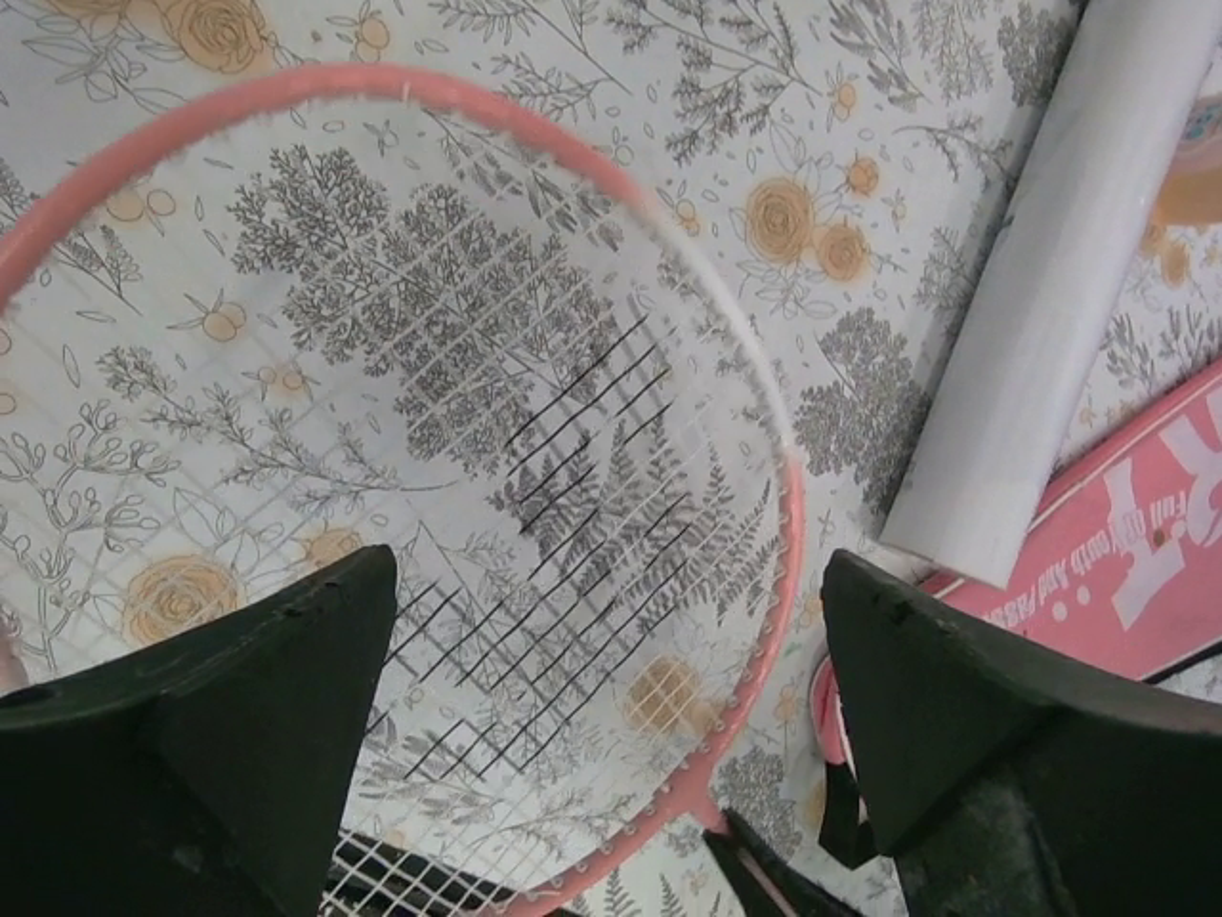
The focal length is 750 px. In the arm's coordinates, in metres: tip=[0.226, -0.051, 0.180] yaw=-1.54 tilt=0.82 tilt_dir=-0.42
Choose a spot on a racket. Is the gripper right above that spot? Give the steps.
Racket: at (350, 306)
Spot straight below the gripper: (430, 453)
Gap right in the picture ≈ -0.029 m
Gap up in the picture ≈ 0.058 m
Picture right, in the arm's axes = (cos(yaw), sin(yaw)) = (cos(-1.54), sin(-1.54)) = (0.031, -1.000)
Picture up, in the arm's axes = (-sin(yaw), cos(yaw)) = (1.000, 0.031)
Move = gap right × picture right + gap up × picture up = -0.029 × (0.031, -1.000) + 0.058 × (1.000, 0.031) = (0.057, 0.031) m
Target = tip + move = (0.226, -0.051) + (0.057, 0.031) = (0.283, -0.020) m
Distance to move = √(0.057² + 0.031²) = 0.065 m
Lined up (within 0.02 m)? 0.065 ≥ 0.02, so no
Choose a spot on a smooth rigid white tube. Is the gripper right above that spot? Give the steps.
Smooth rigid white tube: at (1012, 386)
Spot straight below the gripper: (430, 453)
Gap right in the picture ≈ 0.275 m
Gap up in the picture ≈ 0.030 m
Picture right, in the arm's axes = (cos(yaw), sin(yaw)) = (cos(-1.54), sin(-1.54)) = (0.031, -1.000)
Picture up, in the arm's axes = (-sin(yaw), cos(yaw)) = (1.000, 0.031)
Move = gap right × picture right + gap up × picture up = 0.275 × (0.031, -1.000) + 0.030 × (1.000, 0.031) = (0.039, -0.274) m
Target = tip + move = (0.226, -0.051) + (0.039, -0.274) = (0.265, -0.325) m
Distance to move = √(0.039² + (-0.274)²) = 0.277 m
Lined up (within 0.02 m)? 0.277 ≥ 0.02, so no
